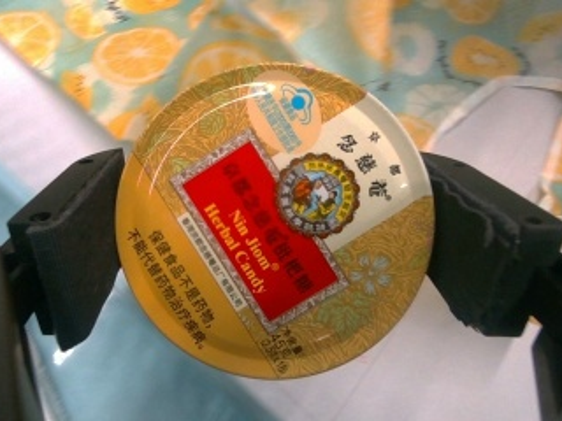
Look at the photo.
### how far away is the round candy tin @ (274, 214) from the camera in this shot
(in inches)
3.0

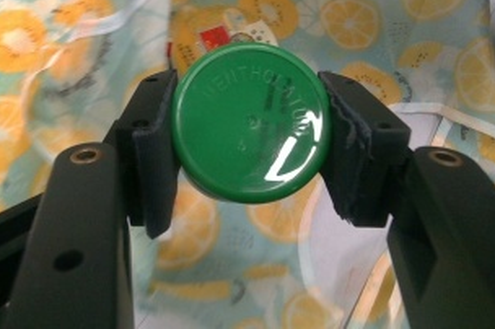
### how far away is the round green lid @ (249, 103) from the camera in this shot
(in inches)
3.1

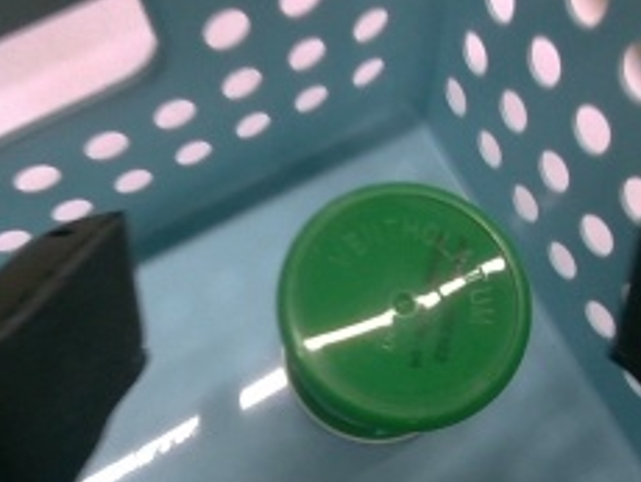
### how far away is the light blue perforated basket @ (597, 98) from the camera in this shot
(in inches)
3.9

